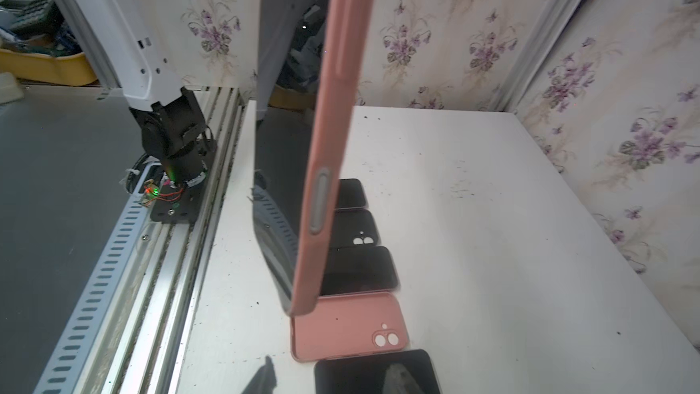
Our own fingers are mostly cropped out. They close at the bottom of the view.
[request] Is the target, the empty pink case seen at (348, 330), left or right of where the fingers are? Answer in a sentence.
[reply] The side of the gripper that the empty pink case seen at (348, 330) is on is the right.
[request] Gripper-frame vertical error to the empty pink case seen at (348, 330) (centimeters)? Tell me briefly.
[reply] Move 19.1 centimeters down.
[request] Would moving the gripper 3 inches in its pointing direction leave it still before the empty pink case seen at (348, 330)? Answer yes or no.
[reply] yes
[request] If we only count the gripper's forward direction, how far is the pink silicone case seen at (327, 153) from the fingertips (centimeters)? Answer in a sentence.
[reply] In the pointing direction, the distance still to close between the jaws and the pink silicone case seen at (327, 153) is 1.1 centimeters.
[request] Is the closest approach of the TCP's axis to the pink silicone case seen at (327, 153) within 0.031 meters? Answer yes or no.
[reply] no
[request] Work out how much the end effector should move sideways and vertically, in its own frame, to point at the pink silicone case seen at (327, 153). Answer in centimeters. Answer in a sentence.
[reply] Move the gripper 0.1 centimeters to the right and 7.1 centimeters up.
